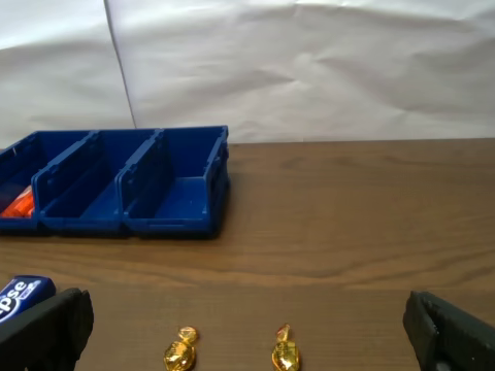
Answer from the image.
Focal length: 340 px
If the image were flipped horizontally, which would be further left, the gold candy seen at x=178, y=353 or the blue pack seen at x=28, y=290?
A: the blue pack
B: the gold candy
B: the gold candy
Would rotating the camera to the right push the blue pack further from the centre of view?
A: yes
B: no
A: yes
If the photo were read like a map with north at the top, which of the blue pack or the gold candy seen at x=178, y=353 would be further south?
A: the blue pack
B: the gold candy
B: the gold candy
